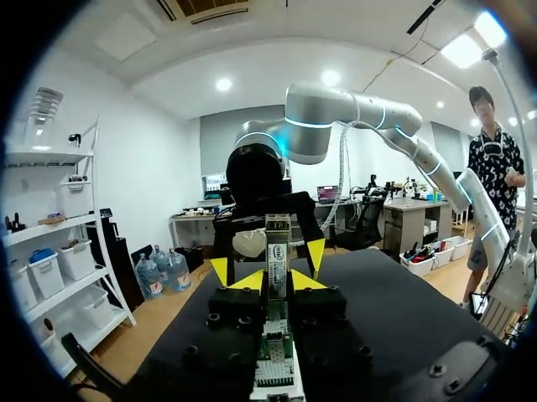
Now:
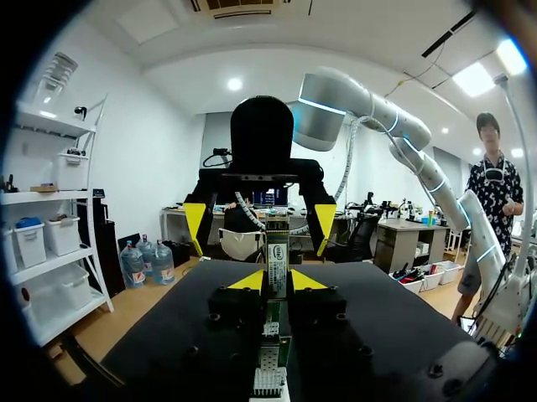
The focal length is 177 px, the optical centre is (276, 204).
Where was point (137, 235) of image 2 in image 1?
[149, 247]
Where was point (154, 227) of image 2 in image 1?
[165, 236]
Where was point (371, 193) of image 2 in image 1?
[374, 176]
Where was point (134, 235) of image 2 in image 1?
[146, 247]
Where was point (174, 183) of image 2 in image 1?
[178, 190]
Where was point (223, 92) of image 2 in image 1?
[214, 94]
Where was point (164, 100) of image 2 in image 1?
[155, 111]
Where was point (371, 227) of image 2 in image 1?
[377, 209]
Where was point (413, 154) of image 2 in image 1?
[406, 141]
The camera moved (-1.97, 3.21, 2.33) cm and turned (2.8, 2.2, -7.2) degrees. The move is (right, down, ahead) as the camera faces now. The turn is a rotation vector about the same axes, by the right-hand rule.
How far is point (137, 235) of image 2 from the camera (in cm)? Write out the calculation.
Match in image 1: (149, 247)
Lens distortion: too large to triangulate
Estimated depth: about 173.8 cm
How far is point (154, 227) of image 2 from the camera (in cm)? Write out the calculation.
Match in image 1: (165, 236)
Lens distortion: too large to triangulate
Estimated depth: about 213.3 cm
